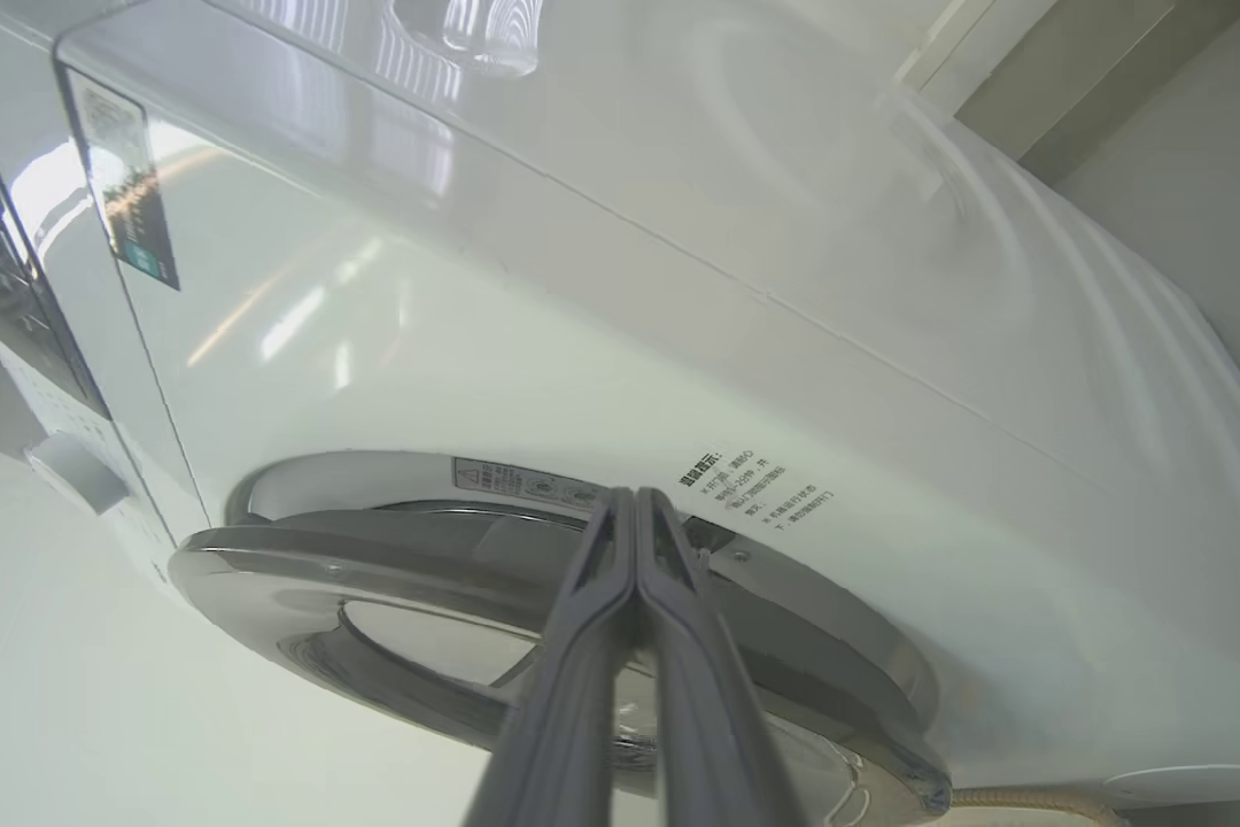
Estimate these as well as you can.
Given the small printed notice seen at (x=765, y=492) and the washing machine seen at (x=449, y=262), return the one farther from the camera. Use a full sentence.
Given the small printed notice seen at (x=765, y=492) and the washing machine seen at (x=449, y=262), the farther one from the lens is the small printed notice.
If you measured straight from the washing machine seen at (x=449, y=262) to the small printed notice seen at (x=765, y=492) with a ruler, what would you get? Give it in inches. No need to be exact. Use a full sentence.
The distance from the washing machine seen at (x=449, y=262) to the small printed notice seen at (x=765, y=492) is 4 in.
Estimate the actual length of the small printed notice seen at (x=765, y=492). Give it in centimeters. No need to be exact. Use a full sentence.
The estimate for the length of the small printed notice seen at (x=765, y=492) is 4 cm.
